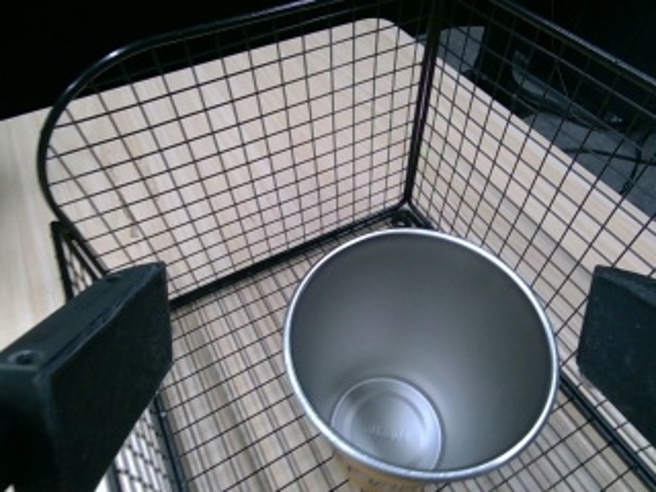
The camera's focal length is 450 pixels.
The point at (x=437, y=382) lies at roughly 8.9 in from the camera.
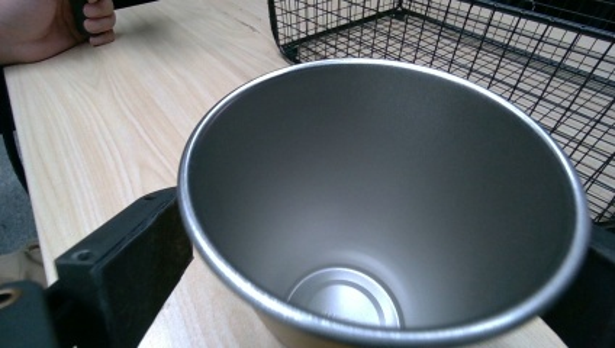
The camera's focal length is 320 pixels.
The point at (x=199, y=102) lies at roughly 11.3 in from the camera.
